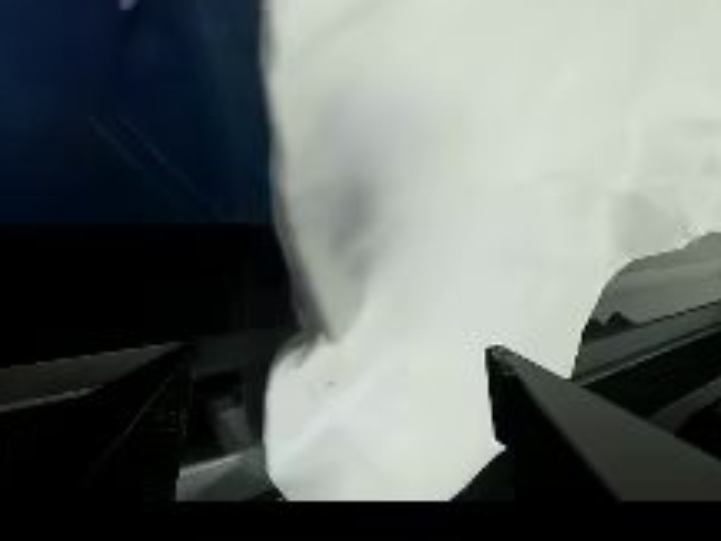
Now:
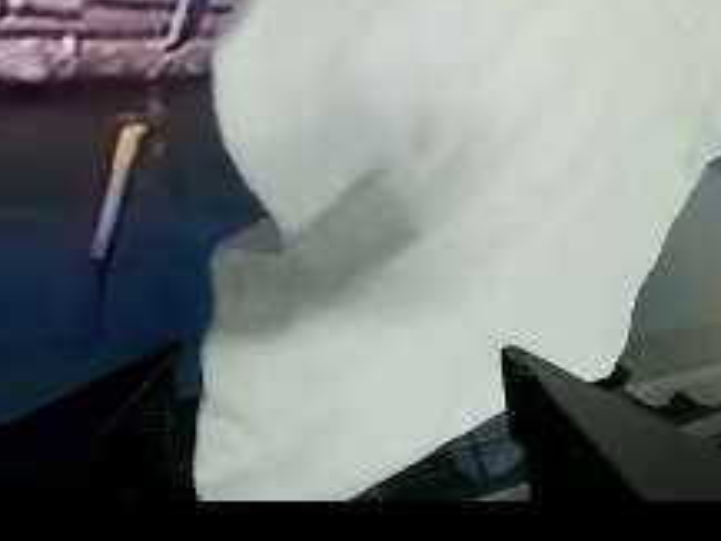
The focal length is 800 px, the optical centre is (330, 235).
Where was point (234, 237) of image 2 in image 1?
moved
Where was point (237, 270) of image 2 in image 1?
moved
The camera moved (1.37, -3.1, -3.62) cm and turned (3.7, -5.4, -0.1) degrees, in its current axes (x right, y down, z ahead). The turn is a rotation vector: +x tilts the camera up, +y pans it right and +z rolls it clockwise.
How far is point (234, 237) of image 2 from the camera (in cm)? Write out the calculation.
Match in image 1: it moved, so can't triangulate
Estimated depth ≈ 19.7 cm
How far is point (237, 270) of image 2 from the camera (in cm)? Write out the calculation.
Match in image 1: it moved, so can't triangulate
Estimated depth ≈ 20.4 cm
